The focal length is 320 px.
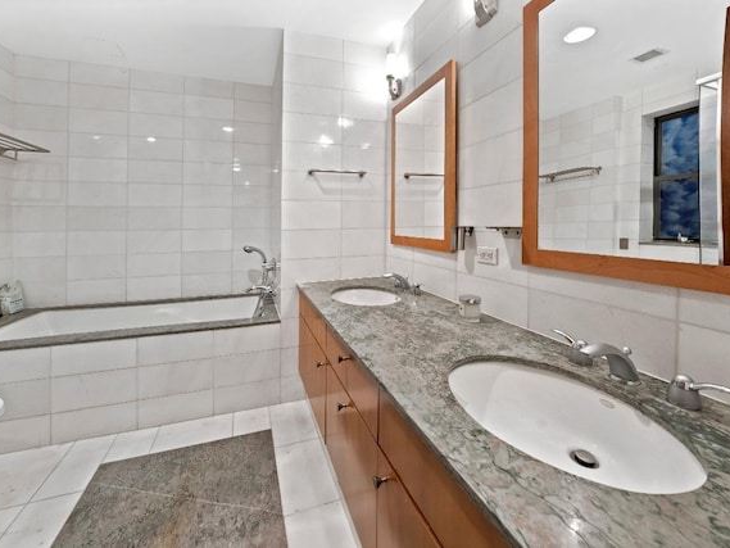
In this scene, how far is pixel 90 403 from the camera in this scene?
178cm

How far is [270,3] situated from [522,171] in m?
1.69

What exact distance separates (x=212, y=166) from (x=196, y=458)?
2239 mm

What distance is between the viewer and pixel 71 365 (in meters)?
1.74

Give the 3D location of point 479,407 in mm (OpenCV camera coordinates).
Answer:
(288, 340, 838)

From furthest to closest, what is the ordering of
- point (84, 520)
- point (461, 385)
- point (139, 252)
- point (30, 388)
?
point (139, 252), point (30, 388), point (84, 520), point (461, 385)

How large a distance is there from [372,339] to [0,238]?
2801 millimetres

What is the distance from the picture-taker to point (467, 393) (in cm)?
85

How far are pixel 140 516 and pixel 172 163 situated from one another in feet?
7.99

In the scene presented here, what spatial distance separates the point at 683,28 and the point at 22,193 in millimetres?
3546

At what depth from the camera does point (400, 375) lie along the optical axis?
82cm

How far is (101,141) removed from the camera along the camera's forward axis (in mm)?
2436

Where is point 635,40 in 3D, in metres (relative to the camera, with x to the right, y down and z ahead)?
(0.67, -0.58, 0.84)

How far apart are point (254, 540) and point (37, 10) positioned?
2974 millimetres

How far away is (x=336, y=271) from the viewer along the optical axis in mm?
2230

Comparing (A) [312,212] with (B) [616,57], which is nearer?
(B) [616,57]

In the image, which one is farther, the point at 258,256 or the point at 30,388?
the point at 258,256

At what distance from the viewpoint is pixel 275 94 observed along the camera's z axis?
2.61 meters

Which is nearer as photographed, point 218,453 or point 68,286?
point 218,453

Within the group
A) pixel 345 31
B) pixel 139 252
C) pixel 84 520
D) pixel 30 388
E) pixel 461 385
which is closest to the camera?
pixel 461 385

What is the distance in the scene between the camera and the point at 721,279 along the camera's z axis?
711 mm

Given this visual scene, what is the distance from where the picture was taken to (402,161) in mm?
2070

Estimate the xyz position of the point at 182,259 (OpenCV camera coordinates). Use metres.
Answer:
(-1.58, -0.12, 2.73)
